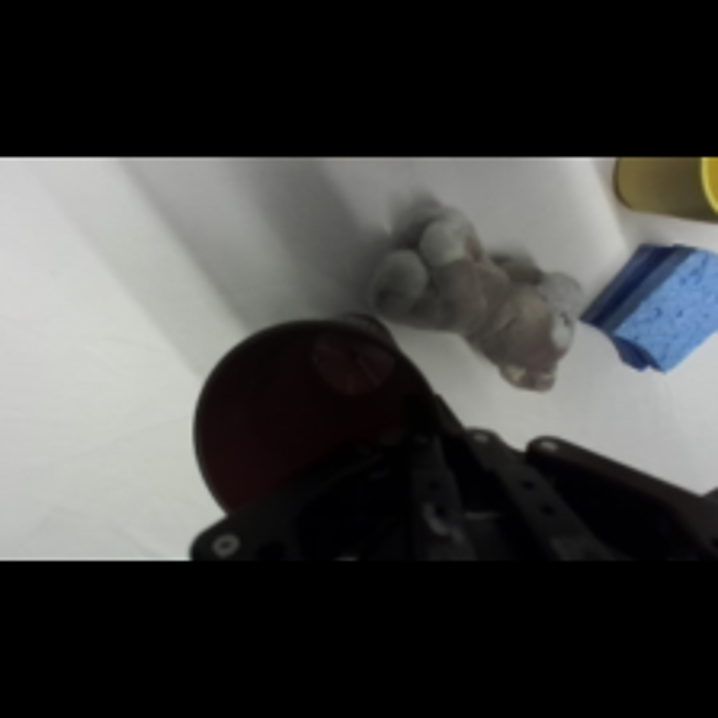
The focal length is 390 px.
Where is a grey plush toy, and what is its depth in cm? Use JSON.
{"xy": [440, 277], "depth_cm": 22.1}
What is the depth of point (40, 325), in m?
0.281
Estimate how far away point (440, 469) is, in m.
0.098
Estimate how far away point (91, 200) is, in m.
0.256
